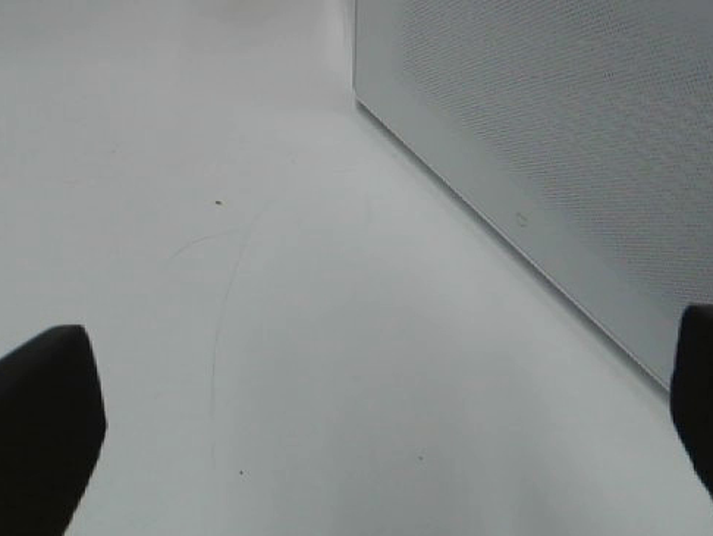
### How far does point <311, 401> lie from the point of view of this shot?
approximately 0.401 m

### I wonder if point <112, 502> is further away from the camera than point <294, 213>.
no

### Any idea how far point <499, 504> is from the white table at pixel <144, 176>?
approximately 0.314 m

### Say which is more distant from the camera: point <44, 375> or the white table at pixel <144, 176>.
the white table at pixel <144, 176>

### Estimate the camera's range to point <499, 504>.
approximately 0.366 m

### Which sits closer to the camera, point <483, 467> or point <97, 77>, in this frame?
point <483, 467>

